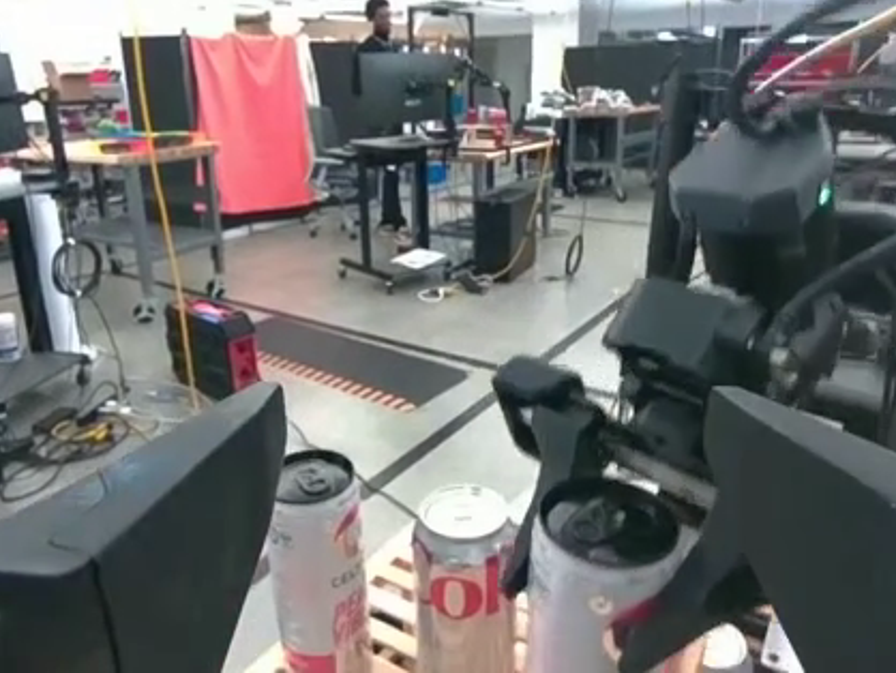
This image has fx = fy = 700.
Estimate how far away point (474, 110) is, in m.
5.44
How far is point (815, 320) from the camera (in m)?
0.31
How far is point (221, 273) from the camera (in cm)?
469.5
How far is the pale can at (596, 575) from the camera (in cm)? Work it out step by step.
Real size ~ 5.3 cm
Edge pixels: (530, 574), (670, 578)
Apparent size = sqrt((670 - 530)**2 + (578 - 574)**2) = 140 px
Distance = focal length * real size / apparent size = 700 * 5.3 / 140 = 26.5 cm
